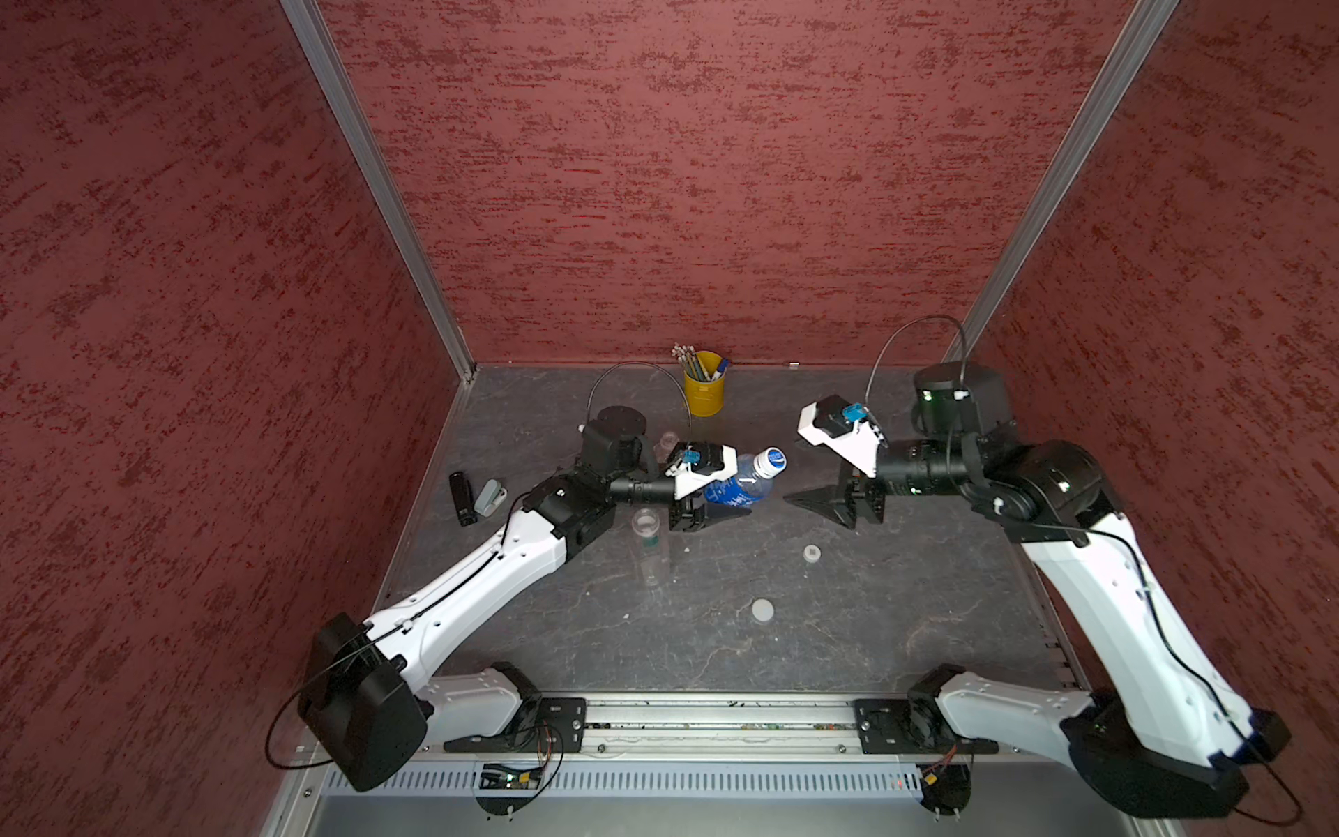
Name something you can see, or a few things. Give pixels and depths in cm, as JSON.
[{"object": "flat white bottle cap", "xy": [763, 609], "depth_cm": 86.7}, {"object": "perforated cable tray", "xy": [694, 782], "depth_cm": 71.6}, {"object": "black stapler", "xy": [462, 494], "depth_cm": 97.1}, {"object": "aluminium mounting rail", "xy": [593, 727], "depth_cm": 76.5}, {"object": "grey small stapler", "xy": [493, 496], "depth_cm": 97.0}, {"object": "pencils bundle in cup", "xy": [689, 358], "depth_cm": 101.6}]
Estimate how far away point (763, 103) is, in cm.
80.7
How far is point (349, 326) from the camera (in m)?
0.839
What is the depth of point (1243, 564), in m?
0.618
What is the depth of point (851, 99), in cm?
80.4
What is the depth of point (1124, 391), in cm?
77.5
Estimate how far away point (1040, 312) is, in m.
0.966
